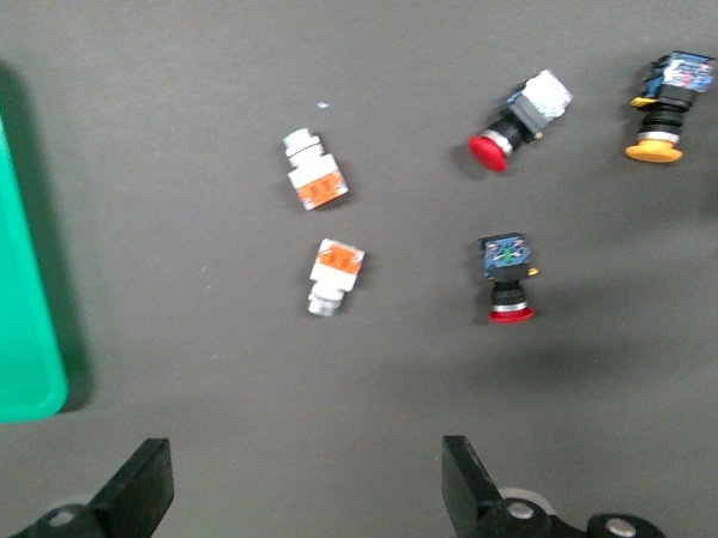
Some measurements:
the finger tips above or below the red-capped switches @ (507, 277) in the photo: below
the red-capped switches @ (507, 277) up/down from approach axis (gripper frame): up 5.5 cm
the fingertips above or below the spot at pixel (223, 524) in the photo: above
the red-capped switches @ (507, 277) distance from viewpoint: 39.4 cm
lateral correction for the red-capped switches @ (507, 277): right 15.4 cm
